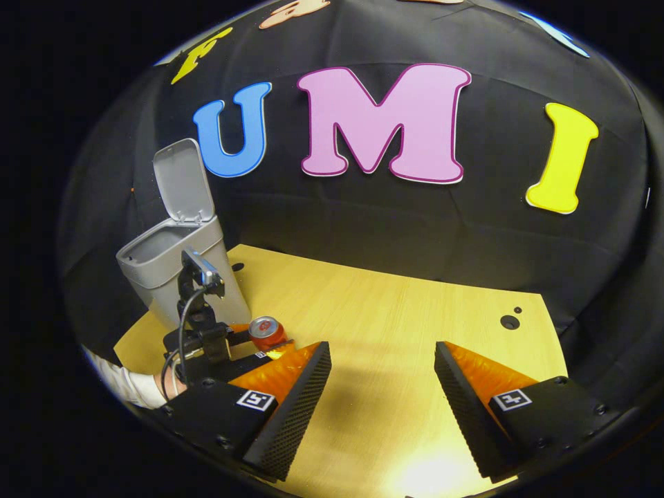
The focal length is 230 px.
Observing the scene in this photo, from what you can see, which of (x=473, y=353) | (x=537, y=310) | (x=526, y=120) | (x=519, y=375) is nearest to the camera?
(x=519, y=375)

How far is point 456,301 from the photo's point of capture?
0.493 metres

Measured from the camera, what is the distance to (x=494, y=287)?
49.0cm

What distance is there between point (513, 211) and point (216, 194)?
0.868m

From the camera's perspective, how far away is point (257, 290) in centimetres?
61.5

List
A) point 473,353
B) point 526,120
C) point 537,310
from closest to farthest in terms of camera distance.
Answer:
point 473,353
point 526,120
point 537,310

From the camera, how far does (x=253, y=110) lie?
1.380 feet

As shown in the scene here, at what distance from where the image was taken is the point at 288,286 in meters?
0.628

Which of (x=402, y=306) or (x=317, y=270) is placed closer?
(x=402, y=306)

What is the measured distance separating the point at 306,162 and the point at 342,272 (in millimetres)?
373

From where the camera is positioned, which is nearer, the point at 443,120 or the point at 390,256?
the point at 443,120

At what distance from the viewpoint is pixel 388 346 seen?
406 millimetres

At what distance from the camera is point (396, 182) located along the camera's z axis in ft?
1.377

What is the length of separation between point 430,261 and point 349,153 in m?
0.359

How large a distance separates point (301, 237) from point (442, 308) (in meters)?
0.457

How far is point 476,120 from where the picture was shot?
0.262 m

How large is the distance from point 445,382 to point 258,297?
1.864 ft

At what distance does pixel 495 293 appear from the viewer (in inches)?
19.20

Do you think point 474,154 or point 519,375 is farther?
point 474,154

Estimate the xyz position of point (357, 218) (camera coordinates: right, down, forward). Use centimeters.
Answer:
(6.2, -8.3, 53.1)

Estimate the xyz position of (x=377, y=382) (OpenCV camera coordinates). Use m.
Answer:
(0.070, 0.277, 0.330)

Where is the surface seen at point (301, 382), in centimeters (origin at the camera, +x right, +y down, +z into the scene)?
(-2.0, 7.7, 9.4)

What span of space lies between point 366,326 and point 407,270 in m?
0.223
